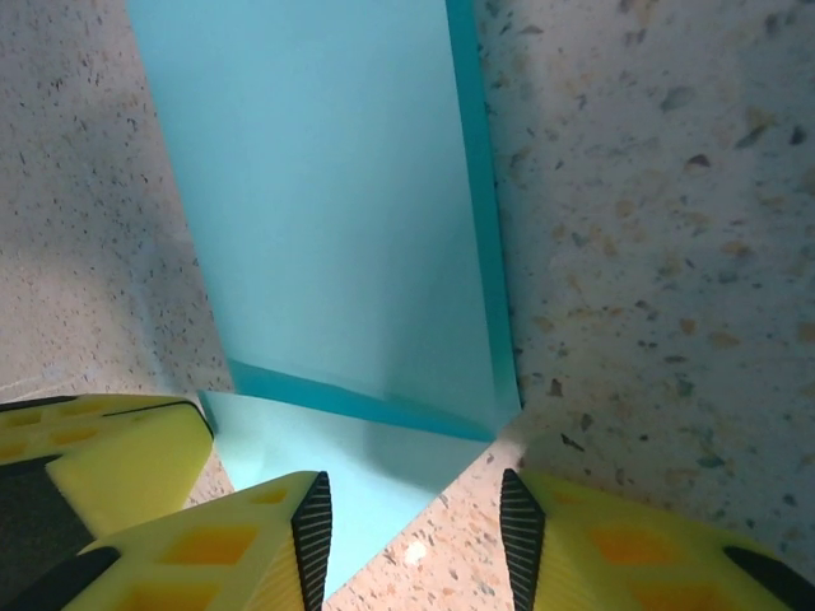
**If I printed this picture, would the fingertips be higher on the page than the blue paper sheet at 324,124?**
no

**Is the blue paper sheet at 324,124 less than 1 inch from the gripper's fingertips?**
no

